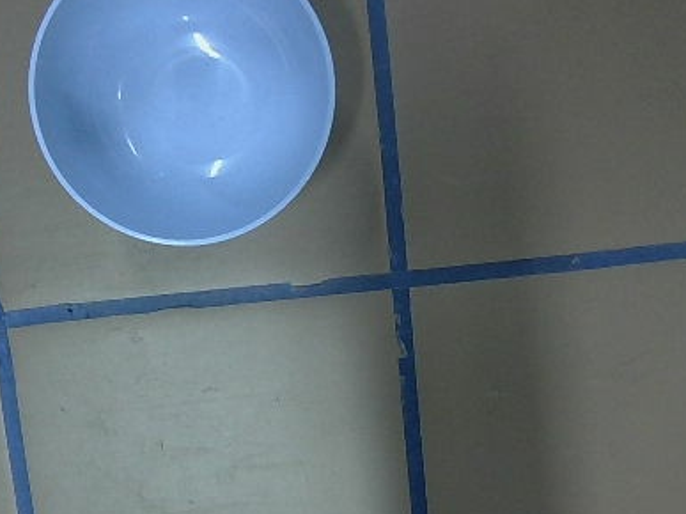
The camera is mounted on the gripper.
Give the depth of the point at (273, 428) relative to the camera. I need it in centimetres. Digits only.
49.6
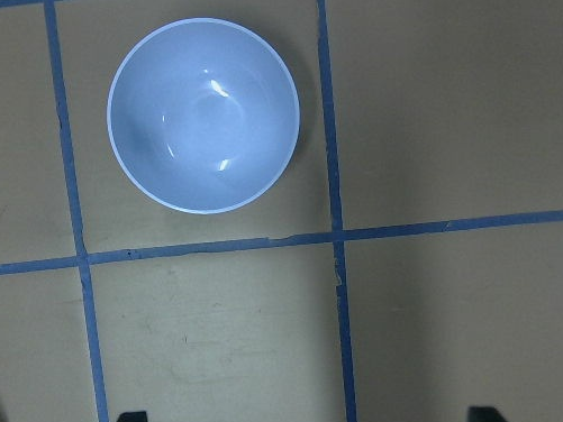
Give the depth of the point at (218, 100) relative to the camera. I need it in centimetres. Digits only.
46.6
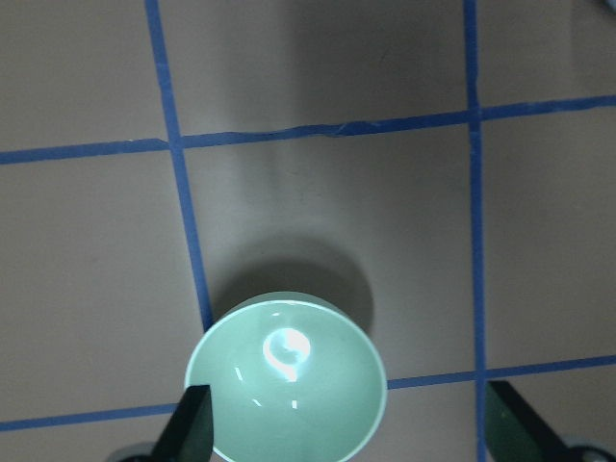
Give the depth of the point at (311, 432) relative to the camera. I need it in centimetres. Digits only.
37.2
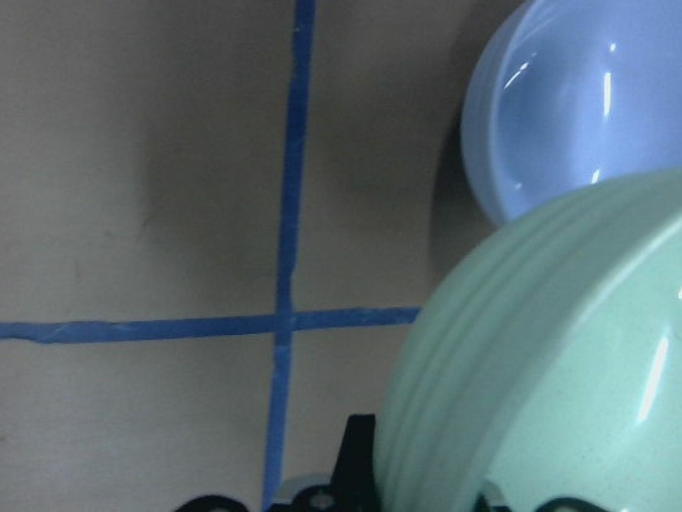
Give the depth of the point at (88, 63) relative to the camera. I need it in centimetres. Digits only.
25.5
